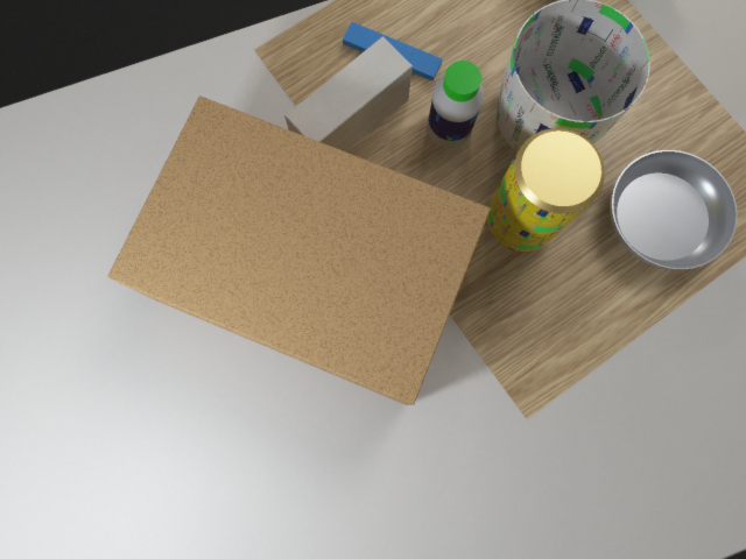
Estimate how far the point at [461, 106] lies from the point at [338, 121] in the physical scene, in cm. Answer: ~10 centimetres
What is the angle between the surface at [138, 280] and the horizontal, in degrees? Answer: ~0 deg
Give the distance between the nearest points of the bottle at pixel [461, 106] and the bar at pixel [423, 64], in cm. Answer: ~3 centimetres
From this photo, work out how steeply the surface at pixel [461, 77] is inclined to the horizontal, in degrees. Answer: ~0 deg
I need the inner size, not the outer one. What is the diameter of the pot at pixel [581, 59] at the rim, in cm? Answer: ~11 centimetres
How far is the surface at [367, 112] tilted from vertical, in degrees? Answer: ~0 deg
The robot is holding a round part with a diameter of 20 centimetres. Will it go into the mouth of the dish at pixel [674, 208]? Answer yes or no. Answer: no
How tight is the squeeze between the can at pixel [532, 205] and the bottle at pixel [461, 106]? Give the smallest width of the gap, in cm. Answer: ~6 centimetres
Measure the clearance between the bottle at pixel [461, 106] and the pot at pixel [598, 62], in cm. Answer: ~2 centimetres
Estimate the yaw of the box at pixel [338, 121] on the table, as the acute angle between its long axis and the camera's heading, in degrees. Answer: ~48 deg
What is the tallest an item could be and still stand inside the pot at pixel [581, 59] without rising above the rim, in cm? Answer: ~9 centimetres
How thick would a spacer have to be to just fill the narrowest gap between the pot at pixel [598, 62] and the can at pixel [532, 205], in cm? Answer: ~2 centimetres
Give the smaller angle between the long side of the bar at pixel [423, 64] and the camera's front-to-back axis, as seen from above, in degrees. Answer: ~66 deg
